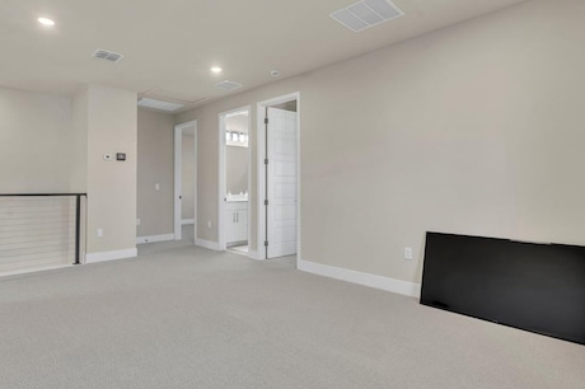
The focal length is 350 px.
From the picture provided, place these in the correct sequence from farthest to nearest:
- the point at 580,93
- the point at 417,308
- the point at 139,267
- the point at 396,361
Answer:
the point at 139,267 > the point at 417,308 > the point at 580,93 > the point at 396,361

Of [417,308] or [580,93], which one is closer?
[580,93]

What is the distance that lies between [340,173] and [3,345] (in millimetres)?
3720

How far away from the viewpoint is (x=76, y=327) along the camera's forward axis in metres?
2.83

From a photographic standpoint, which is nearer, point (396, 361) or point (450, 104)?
point (396, 361)

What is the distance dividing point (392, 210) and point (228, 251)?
10.9 ft

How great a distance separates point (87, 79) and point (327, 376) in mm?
5145

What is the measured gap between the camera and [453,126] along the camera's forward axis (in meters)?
3.65

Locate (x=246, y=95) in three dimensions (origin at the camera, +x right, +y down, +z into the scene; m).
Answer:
(-0.80, -1.66, 5.86)

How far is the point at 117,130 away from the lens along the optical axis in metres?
5.51

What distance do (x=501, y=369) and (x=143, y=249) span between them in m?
5.75

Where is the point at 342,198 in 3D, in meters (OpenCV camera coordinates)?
(0.62, 0.05, 4.54)

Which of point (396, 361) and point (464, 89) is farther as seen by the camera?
point (464, 89)

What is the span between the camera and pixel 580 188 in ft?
9.84

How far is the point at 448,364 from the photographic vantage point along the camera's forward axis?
96.1 inches

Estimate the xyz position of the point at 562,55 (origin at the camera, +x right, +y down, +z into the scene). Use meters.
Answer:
(2.19, -1.14, 3.06)

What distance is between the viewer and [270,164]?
5.68m

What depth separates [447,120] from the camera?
3.69 meters

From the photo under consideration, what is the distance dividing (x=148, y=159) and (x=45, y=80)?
2.56 meters

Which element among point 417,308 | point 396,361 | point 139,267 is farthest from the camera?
point 139,267

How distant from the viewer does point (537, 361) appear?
8.30 feet

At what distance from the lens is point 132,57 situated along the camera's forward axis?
419cm

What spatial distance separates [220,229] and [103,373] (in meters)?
4.27
